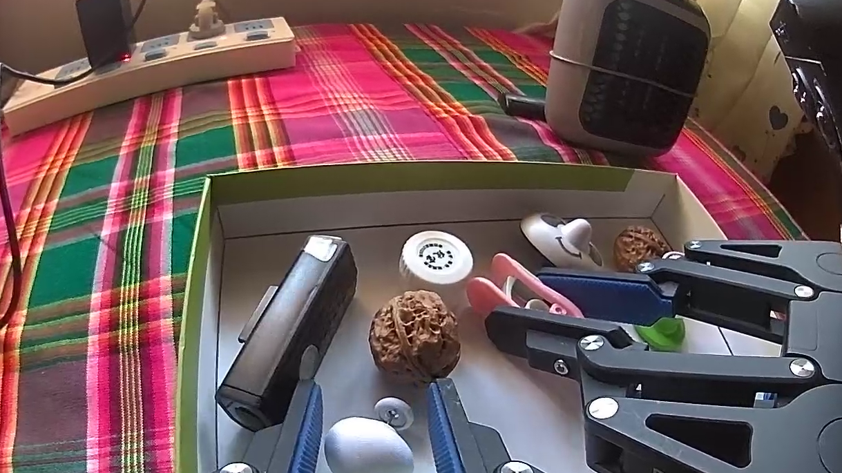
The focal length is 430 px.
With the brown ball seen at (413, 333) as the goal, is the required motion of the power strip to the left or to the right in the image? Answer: right
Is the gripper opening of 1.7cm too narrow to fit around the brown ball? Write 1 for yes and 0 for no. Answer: 1
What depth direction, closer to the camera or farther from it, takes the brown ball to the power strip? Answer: farther
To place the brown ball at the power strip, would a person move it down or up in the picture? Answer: up
